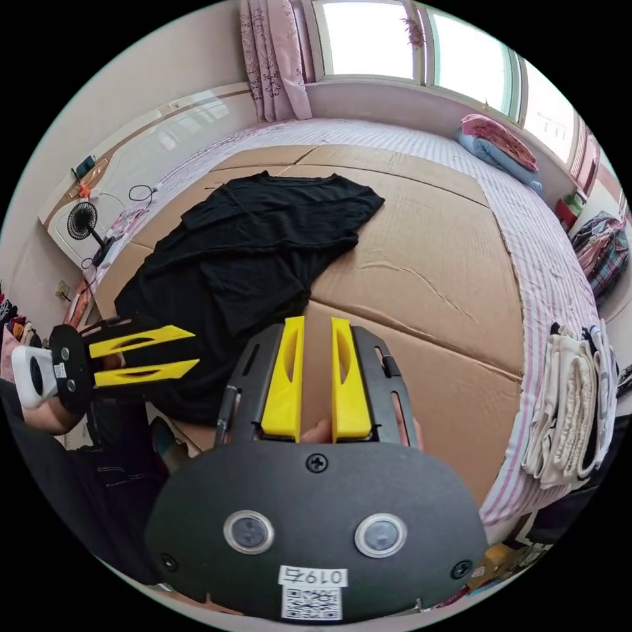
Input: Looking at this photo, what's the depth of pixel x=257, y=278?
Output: 35 centimeters.
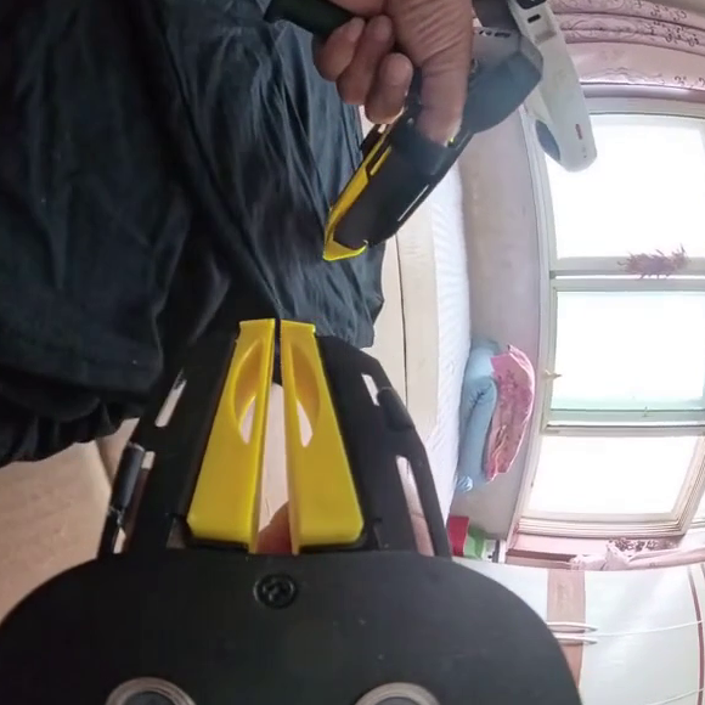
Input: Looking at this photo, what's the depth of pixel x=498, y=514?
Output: 287 centimeters.
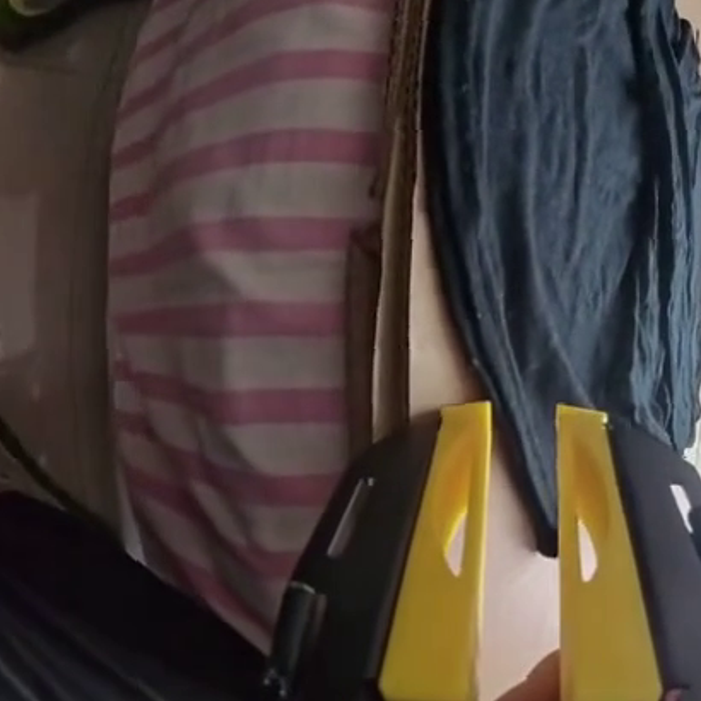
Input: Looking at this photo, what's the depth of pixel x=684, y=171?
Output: 50 centimeters.
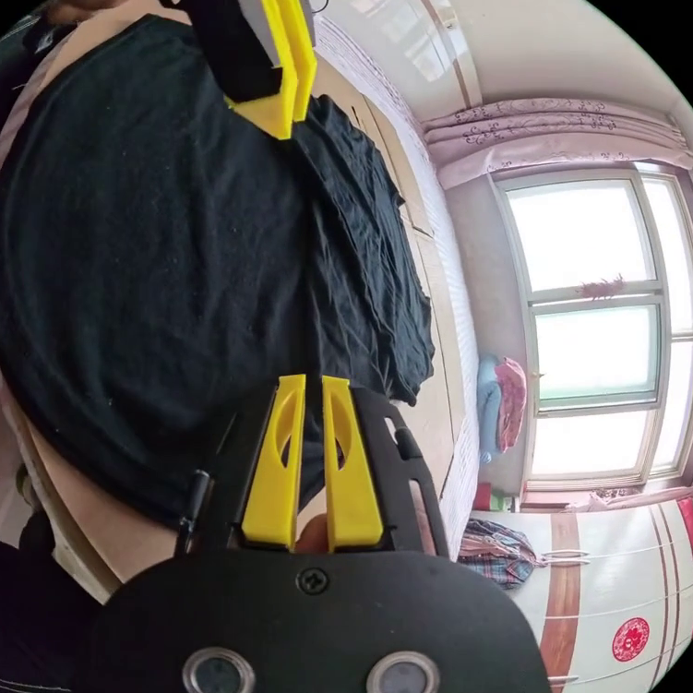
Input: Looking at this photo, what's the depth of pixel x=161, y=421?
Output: 14 centimeters.
